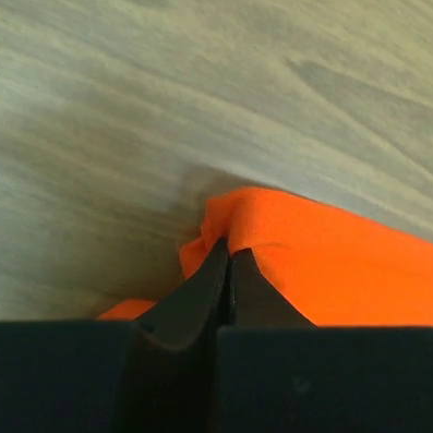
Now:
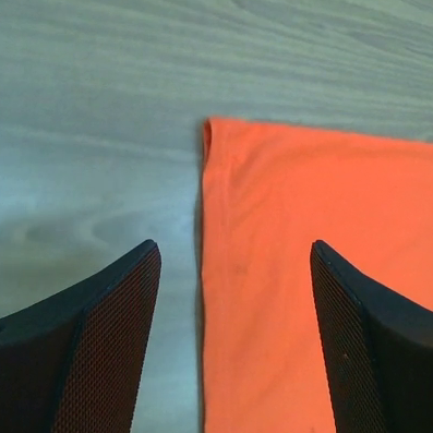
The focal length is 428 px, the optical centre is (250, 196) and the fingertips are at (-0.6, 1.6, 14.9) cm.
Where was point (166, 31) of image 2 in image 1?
[394, 202]
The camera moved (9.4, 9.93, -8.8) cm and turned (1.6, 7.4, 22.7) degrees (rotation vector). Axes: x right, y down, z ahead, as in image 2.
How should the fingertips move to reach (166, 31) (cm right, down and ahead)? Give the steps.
Same point in image 1: (394, 202)
Lens distortion: small
Without the rotation = (394, 202) rotated by (-1.6, -7.4, -22.7) degrees = (330, 170)
Parallax in x = 330 - 166 = 164 px
Pixels from centre = 330 - 250 = 80 px
Depth = (focal length · move right - pixels from centre · move ahead) / parallax = (428 · 9.4 - 80 · (-8.8)) / 164 = (4023.2 - (-704)) / 164 = 4727.2 / 164 = 28.8 cm
Right of the camera = (x - centre x) · depth / focal length = (166 - 250) · 28.8 / 428 = -5.7 cm
Down from the camera = (y - centre y) · depth / focal length = (31 - 196) · 28.8 / 428 = -11.1 cm
Offset = (right, down, depth) - fingertips = (-5.7, -11.1, 28.8) - (-0.6, 1.6, 14.9) = (-5.1, -12.7, 13.9) cm
Between the fingers? no
